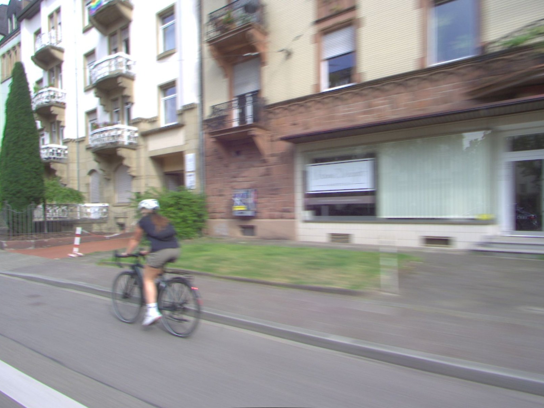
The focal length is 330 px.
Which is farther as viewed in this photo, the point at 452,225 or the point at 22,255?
the point at 22,255

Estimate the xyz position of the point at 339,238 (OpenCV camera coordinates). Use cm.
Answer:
(229, 114, 1127)

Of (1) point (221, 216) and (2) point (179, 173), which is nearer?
(1) point (221, 216)

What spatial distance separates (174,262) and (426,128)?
28.0 feet

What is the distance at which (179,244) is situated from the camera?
4059 mm

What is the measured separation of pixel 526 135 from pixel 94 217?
22.1m

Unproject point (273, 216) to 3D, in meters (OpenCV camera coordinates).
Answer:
(0.05, 0.47, 12.86)

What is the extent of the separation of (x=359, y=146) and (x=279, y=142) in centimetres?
320

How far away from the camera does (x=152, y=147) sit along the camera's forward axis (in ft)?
55.5

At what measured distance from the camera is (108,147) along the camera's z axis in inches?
673

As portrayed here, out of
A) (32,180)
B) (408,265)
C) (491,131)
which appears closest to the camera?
(408,265)

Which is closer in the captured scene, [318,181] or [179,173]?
[318,181]

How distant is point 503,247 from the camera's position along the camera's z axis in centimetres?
822

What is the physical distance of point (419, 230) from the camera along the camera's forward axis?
32.4 feet

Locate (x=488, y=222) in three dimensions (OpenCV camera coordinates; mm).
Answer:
(5743, 476, 8850)

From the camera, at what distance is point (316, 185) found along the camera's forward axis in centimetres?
1180

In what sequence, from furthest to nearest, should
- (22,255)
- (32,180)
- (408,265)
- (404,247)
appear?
(32,180) → (22,255) → (404,247) → (408,265)

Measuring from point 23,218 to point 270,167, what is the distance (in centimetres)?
1074

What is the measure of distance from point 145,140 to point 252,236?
811 centimetres

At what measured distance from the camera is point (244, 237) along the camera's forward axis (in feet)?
44.8

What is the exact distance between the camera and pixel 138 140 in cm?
1742

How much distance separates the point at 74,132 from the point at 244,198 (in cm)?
1515

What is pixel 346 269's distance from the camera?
649 cm
